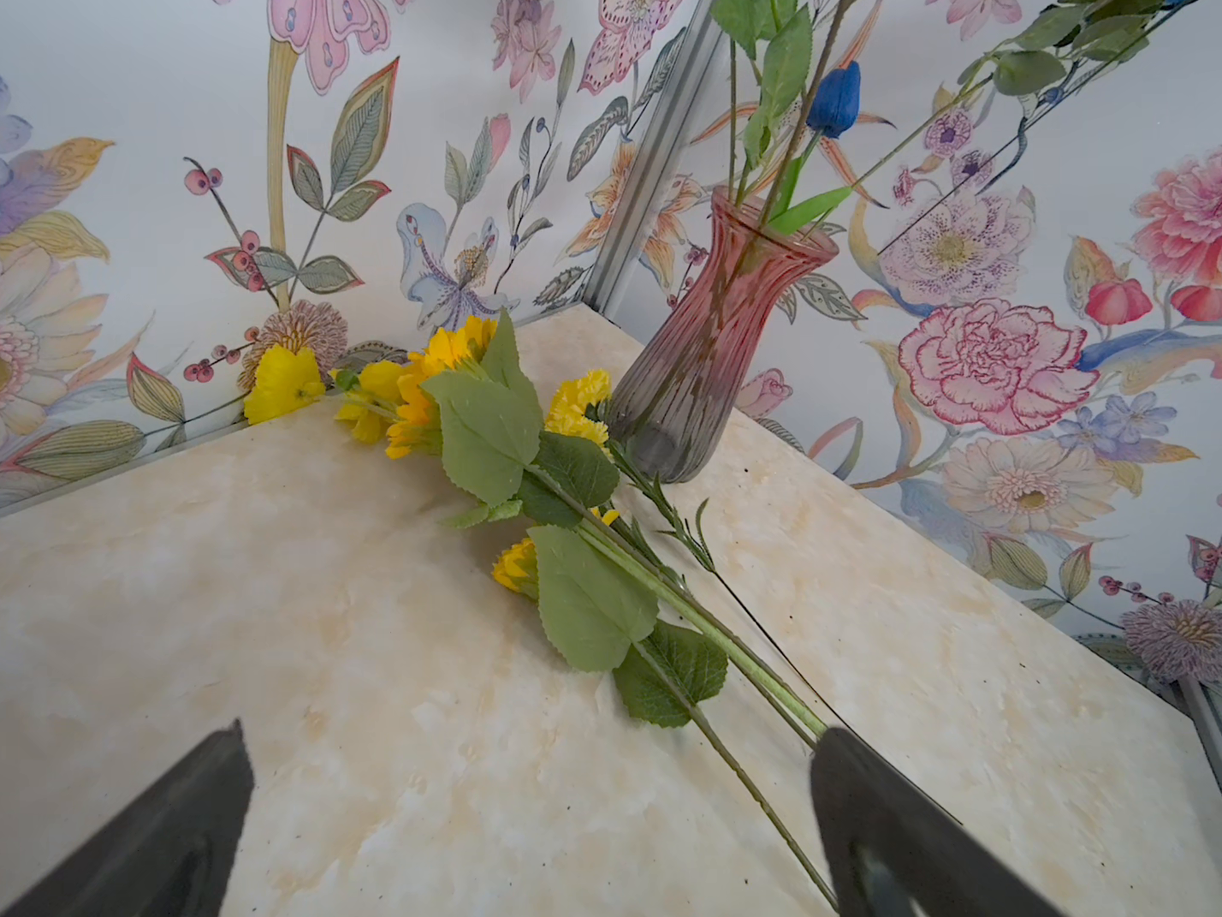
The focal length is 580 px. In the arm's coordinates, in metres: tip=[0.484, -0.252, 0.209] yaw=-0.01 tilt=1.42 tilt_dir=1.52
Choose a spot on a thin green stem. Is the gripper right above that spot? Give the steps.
Thin green stem: at (651, 659)
Going straight down, the gripper lands: below the image
Error right in the image ≈ 0.128 m
Error up in the image ≈ 0.156 m
Image right, in the arm's axes = (cos(yaw), sin(yaw)) = (cos(-0.01), sin(-0.01)) = (1.000, -0.010)
Image up, in the arm's axes = (-sin(yaw), cos(yaw)) = (0.010, 1.000)
Move = error right · image right + error up · image up = 0.128 · (1.000, -0.010) + 0.156 · (0.010, 1.000) = (0.130, 0.155) m
Target = tip + move = (0.484, -0.252) + (0.130, 0.155) = (0.614, -0.097) m
Distance to move = √(0.130² + 0.155²) = 0.202 m
Lined up (within 0.02 m)? 0.202 ≥ 0.02, so no
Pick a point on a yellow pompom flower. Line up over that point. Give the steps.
Yellow pompom flower: at (286, 374)
Going straight down, the gripper lands: below the image
Error right in the image ≈ -0.135 m
Error up in the image ≈ 0.314 m
Image right, in the arm's axes = (cos(yaw), sin(yaw)) = (cos(-0.01), sin(-0.01)) = (1.000, -0.010)
Image up, in the arm's axes = (-sin(yaw), cos(yaw)) = (0.010, 1.000)
Move = error right · image right + error up · image up = -0.135 · (1.000, -0.010) + 0.314 · (0.010, 1.000) = (-0.132, 0.315) m
Target = tip + move = (0.484, -0.252) + (-0.132, 0.315) = (0.352, 0.063) m
Distance to move = √((-0.132)² + 0.315²) = 0.342 m
Lined up to begin with (within 0.02 m)? 0.342 ≥ 0.02, so no
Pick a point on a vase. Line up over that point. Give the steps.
Vase: at (673, 395)
Going straight down, the gripper lands: below the image
Error right in the image ≈ 0.157 m
Error up in the image ≈ 0.359 m
Image right, in the arm's axes = (cos(yaw), sin(yaw)) = (cos(-0.01), sin(-0.01)) = (1.000, -0.010)
Image up, in the arm's axes = (-sin(yaw), cos(yaw)) = (0.010, 1.000)
Move = error right · image right + error up · image up = 0.157 · (1.000, -0.010) + 0.359 · (0.010, 1.000) = (0.161, 0.357) m
Target = tip + move = (0.484, -0.252) + (0.161, 0.357) = (0.645, 0.105) m
Distance to move = √(0.161² + 0.357²) = 0.392 m
Lined up to begin with (within 0.02 m)? 0.392 ≥ 0.02, so no
